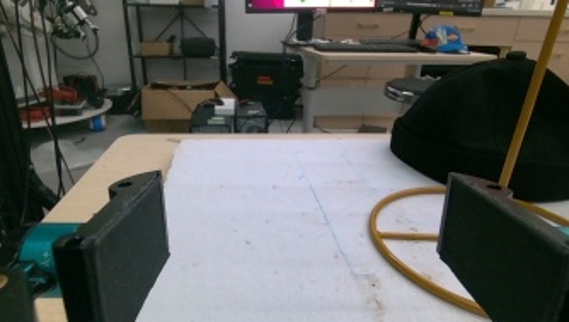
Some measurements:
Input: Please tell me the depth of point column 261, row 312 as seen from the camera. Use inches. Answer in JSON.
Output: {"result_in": 7.6}
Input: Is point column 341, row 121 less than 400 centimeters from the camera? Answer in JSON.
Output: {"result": true}
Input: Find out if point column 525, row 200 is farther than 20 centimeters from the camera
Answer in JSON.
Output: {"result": true}
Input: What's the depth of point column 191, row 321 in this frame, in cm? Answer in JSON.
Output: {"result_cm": 18.4}
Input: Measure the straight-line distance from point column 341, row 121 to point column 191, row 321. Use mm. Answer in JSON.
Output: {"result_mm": 2712}
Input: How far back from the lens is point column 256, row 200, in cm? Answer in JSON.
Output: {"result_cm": 31.0}
